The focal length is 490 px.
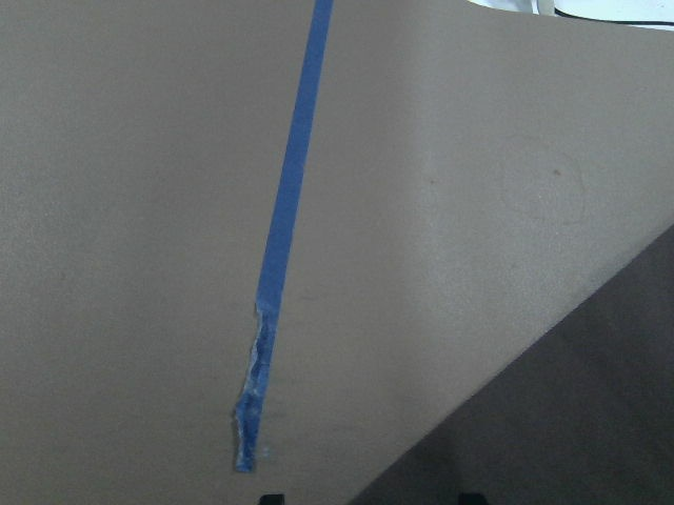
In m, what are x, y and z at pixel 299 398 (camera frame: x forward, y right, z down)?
(0.173, -0.013, 0.051)

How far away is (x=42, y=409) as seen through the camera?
0.167 meters

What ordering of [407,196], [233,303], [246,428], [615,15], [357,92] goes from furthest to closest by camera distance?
[615,15], [357,92], [407,196], [233,303], [246,428]

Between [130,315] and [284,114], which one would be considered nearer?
[130,315]

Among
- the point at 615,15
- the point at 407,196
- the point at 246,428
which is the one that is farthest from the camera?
the point at 615,15

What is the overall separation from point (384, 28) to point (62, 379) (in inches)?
9.09

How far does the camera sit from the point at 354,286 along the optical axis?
0.640 feet

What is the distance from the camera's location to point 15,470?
0.516 feet

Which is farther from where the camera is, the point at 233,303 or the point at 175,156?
the point at 175,156

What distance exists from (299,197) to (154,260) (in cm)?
6.6

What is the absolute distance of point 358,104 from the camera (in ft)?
0.795

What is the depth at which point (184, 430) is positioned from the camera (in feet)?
0.544

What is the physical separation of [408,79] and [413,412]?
0.167m

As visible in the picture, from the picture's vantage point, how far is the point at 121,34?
25.8cm

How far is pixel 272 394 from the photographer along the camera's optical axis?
0.173m

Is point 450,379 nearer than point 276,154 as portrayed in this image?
Yes

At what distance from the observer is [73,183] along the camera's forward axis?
21.1 cm

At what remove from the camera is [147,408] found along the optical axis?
0.553ft

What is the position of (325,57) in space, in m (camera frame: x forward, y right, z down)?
(0.257, -0.006, -0.104)

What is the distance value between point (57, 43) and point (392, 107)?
176 millimetres

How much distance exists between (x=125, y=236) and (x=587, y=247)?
0.194 m

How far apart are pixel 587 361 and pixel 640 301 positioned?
0.038 metres

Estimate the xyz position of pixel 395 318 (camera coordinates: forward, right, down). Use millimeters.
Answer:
(189, 22, 24)
